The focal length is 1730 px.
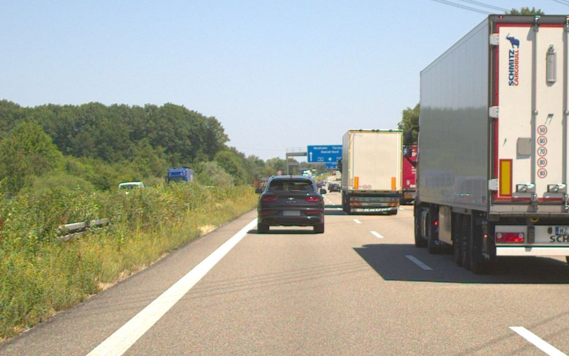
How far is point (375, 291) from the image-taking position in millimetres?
23768

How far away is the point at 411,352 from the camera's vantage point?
15.3m

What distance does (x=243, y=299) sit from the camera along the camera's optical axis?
22.1 m

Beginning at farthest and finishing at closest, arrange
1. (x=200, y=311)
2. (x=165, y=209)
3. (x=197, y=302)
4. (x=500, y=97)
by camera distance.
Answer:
(x=165, y=209) > (x=500, y=97) > (x=197, y=302) > (x=200, y=311)

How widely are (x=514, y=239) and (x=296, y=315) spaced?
629 centimetres

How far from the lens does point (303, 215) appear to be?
4927cm

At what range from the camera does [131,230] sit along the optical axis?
3273 centimetres

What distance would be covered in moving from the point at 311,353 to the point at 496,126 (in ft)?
39.6

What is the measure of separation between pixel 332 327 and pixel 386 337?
3.81 feet

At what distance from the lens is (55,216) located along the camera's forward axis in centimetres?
2646

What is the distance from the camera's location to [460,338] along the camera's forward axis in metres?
16.8

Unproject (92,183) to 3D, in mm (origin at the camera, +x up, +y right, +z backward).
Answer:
(-102, -3693, -33266)

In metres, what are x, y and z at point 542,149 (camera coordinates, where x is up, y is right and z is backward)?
(0.41, 3.68, -24.67)

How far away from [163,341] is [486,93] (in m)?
13.2

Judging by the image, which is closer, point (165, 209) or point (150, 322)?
point (150, 322)

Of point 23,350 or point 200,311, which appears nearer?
point 23,350

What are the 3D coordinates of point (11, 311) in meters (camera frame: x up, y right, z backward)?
(-1.27, -2.61, -16.59)

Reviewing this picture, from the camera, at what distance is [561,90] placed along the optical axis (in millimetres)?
24623

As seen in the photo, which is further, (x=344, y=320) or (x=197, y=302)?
(x=197, y=302)

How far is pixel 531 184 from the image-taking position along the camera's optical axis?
80.8ft

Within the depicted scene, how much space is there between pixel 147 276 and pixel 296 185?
22.8 m

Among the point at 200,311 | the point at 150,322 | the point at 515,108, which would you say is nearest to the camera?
the point at 150,322

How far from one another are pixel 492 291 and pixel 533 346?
8.01 meters
